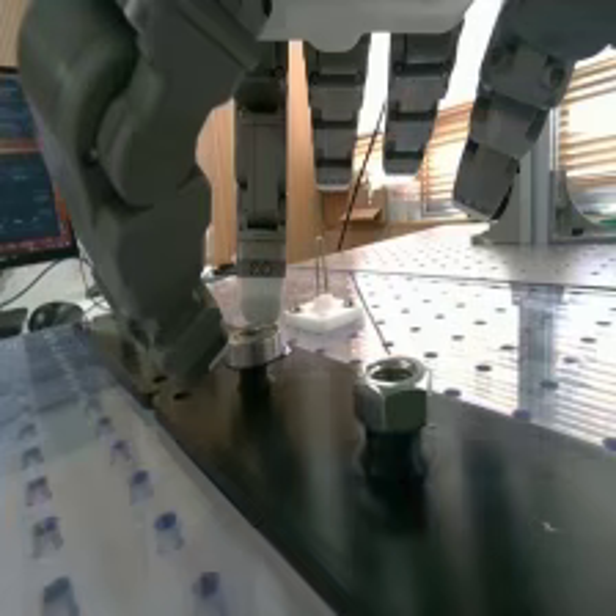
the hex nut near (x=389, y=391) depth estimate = 3in
